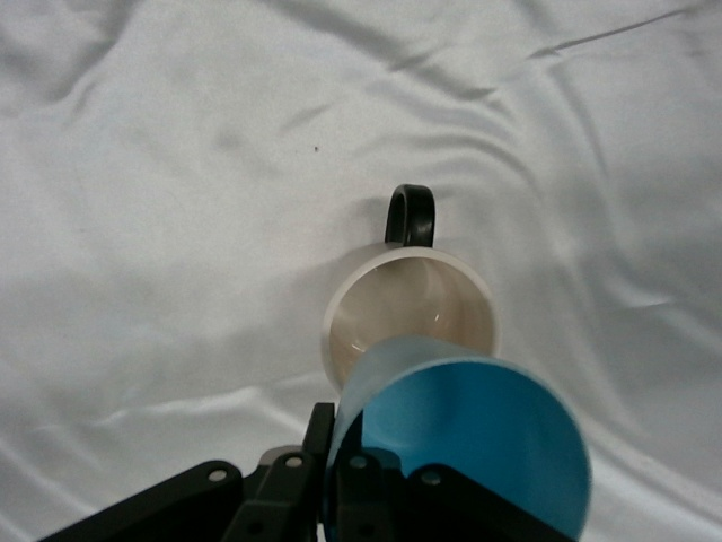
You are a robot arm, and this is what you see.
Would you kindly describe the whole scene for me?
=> A black gripper holds the rim of a blue cup in the lower part of the view. Just behind the cup is a white mug with a black handle. Both are seen against a shiny, wrinkled, pale grey or white fabric.
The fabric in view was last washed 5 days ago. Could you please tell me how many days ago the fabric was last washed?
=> The fabric was last washed 5 days ago.
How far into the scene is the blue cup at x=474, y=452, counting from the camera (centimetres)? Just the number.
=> 18.0
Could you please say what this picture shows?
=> The picture shows a black gripper grasping a blue cup next to a white mug with a black handle, over a pale, satiny cloth.
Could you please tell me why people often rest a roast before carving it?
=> Resting a roast helps it keep more of its juices when it is carved.
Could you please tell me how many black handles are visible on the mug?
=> One handle.
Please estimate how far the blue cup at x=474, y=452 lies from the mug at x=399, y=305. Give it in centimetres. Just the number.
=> 13.4
